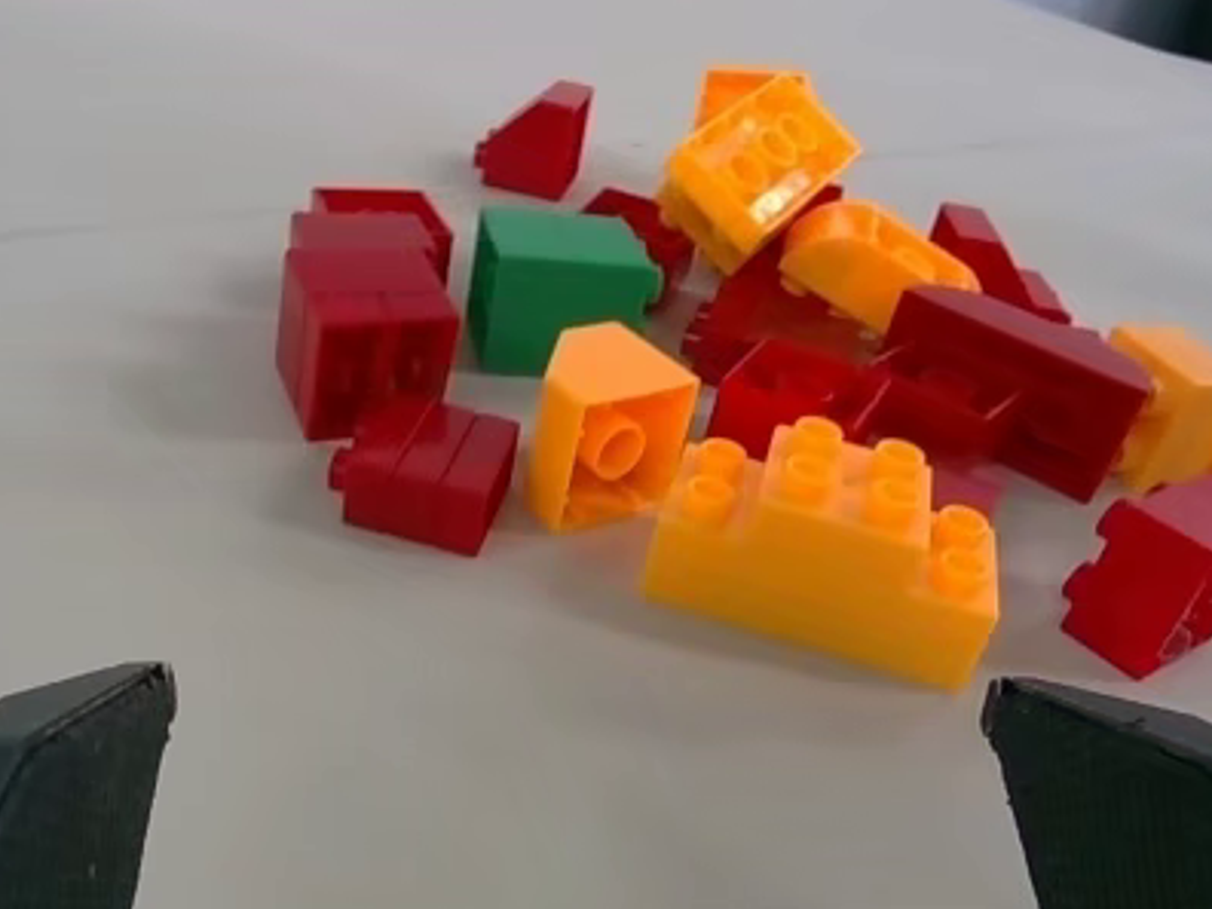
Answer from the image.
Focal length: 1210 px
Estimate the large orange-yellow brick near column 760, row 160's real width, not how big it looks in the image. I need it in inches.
Measured across, the large orange-yellow brick near column 760, row 160 comes to 1.3 in.
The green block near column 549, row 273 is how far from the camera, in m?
The depth of the green block near column 549, row 273 is 0.279 m.
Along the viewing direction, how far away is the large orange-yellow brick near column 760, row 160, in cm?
Along the camera's viewing axis, the large orange-yellow brick near column 760, row 160 is 30.6 cm out.
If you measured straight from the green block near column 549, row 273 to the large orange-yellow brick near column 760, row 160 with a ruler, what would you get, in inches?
Straight-line distance, the green block near column 549, row 273 to the large orange-yellow brick near column 760, row 160: 2.8 in.
